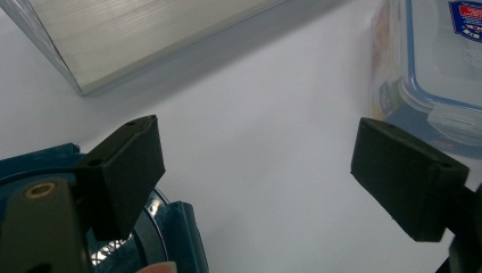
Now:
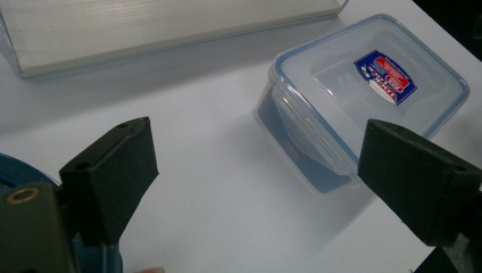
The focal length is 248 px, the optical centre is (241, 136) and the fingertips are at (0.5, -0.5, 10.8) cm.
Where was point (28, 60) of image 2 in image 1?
[84, 79]
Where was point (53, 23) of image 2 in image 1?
[95, 42]
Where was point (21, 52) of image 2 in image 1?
[76, 74]
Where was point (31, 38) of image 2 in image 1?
[81, 59]
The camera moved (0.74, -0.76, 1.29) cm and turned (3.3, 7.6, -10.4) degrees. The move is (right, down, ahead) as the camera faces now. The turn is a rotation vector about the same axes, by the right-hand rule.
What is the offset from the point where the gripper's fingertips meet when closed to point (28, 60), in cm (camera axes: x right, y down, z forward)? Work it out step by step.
In image 1: (84, 79)
Lens distortion: small
Corrected for the turn = (84, 79) rotated by (-3.3, -7.6, 10.4) degrees = (50, 56)
Disparity in x = 50 - 28 = 22 px
Pixels from centre = 50 - 241 = -191 px
Depth = (focal length × move right - pixels from centre × move ahead) / disparity = (248 × 0.74 - (-191) × 1.29) / 22 = (183.52 - (-246.39)) / 22 = 429.91 / 22 = 19.5 cm
Right of the camera ≈ -16.9 cm
Down from the camera ≈ -6.0 cm
From the fingertips = (right, down, depth) - fingertips = (-16.9, -6.0, 19.5) - (0.5, -0.5, 10.8) = (-17.4, -5.5, 8.7) cm
Would closing now pinch that exact spot? no
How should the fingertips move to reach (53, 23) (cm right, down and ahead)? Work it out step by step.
In image 1: (95, 42)
Lens distortion: small
Corrected for the turn = (95, 42) rotated by (-3.3, -7.6, 10.4) degrees = (71, 21)
Disparity in x = 71 - 53 = 18 px
Pixels from centre = 71 - 241 = -170 px
Depth = (focal length × move right - pixels from centre × move ahead) / disparity = (248 × 0.74 - (-170) × 1.29) / 18 = (183.52 - (-219.3)) / 18 = 402.82 / 18 = 22.4 cm
Right of the camera ≈ -17.1 cm
Down from the camera ≈ -10.4 cm
From the fingertips = (right, down, depth) - fingertips = (-17.1, -10.4, 22.4) - (0.5, -0.5, 10.8) = (-17.6, -9.9, 11.6) cm
Would closing now pinch that exact spot? no
